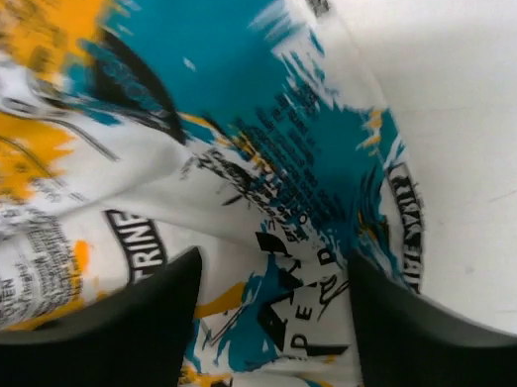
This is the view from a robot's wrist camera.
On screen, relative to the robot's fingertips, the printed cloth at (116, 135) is higher.
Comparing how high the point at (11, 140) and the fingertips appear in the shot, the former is higher.
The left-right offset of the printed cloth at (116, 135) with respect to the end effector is 5.3 cm left.
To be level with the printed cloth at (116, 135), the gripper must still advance 2.2 cm.
